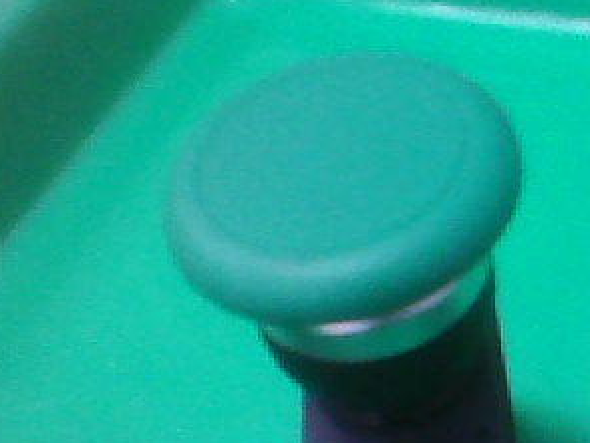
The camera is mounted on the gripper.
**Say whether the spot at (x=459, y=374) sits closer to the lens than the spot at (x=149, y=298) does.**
Yes

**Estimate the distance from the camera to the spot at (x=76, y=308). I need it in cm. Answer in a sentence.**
The spot at (x=76, y=308) sits about 20.4 cm away.

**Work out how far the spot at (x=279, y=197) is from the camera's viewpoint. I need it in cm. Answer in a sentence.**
I'd say 10.3 cm.

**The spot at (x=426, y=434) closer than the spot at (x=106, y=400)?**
Yes

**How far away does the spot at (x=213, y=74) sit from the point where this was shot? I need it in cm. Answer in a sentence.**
The camera is 25.1 cm from the spot at (x=213, y=74).

